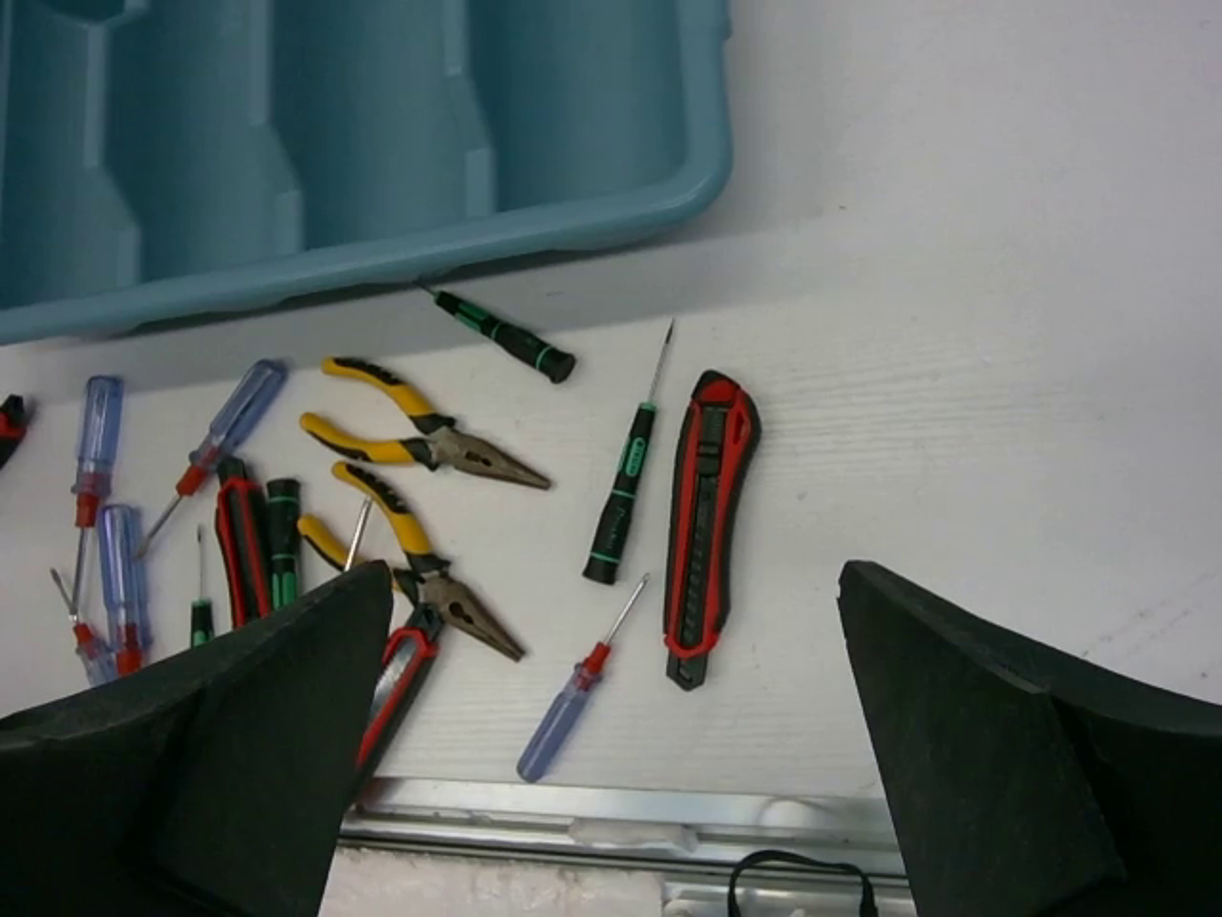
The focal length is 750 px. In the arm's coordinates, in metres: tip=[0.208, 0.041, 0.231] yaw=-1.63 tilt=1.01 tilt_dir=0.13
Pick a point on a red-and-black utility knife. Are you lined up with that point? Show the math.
Red-and-black utility knife: pixel (718, 438)
Spot straight below the gripper: (756, 573)
Offset right in the image ≈ -0.013 m
Offset up in the image ≈ 0.067 m
Image right, in the arm's axes = (cos(yaw), sin(yaw)) = (cos(-1.63), sin(-1.63)) = (-0.059, -0.998)
Image up, in the arm's axes = (-sin(yaw), cos(yaw)) = (0.998, -0.059)
Move = offset right × image right + offset up × image up = -0.013 × (-0.059, -0.998) + 0.067 × (0.998, -0.059) = (0.068, 0.009) m
Goal = tip + move = (0.208, 0.041) + (0.068, 0.009) = (0.276, 0.050) m
Length of the move = √(0.068² + 0.009²) = 0.069 m
Lined up (within 0.02 m)? 0.069 ≥ 0.02, so no
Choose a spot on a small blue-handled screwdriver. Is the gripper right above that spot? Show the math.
Small blue-handled screwdriver: pixel (566, 707)
Spot straight below the gripper: (756, 573)
Offset right in the image ≈ -0.100 m
Offset up in the image ≈ -0.068 m
Image right, in the arm's axes = (cos(yaw), sin(yaw)) = (cos(-1.63), sin(-1.63)) = (-0.059, -0.998)
Image up, in the arm's axes = (-sin(yaw), cos(yaw)) = (0.998, -0.059)
Move = offset right × image right + offset up × image up = -0.100 × (-0.059, -0.998) + (-0.068) × (0.998, -0.059) = (-0.062, 0.104) m
Goal = tip + move = (0.208, 0.041) + (-0.062, 0.104) = (0.146, 0.145) m
Length of the move = √((-0.062)² + 0.104²) = 0.121 m
Lined up (within 0.02 m)? 0.121 ≥ 0.02, so no
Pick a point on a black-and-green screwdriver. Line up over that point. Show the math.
Black-and-green screwdriver: pixel (617, 514)
Spot straight below the gripper: (756, 573)
Offset right in the image ≈ -0.069 m
Offset up in the image ≈ 0.031 m
Image right, in the arm's axes = (cos(yaw), sin(yaw)) = (cos(-1.63), sin(-1.63)) = (-0.059, -0.998)
Image up, in the arm's axes = (-sin(yaw), cos(yaw)) = (0.998, -0.059)
Move = offset right × image right + offset up × image up = -0.069 × (-0.059, -0.998) + 0.031 × (0.998, -0.059) = (0.035, 0.067) m
Goal = tip + move = (0.208, 0.041) + (0.035, 0.067) = (0.243, 0.108) m
Length of the move = √(0.035² + 0.067²) = 0.076 m
Lined up before the move (within 0.02 m)? 0.076 ≥ 0.02, so no
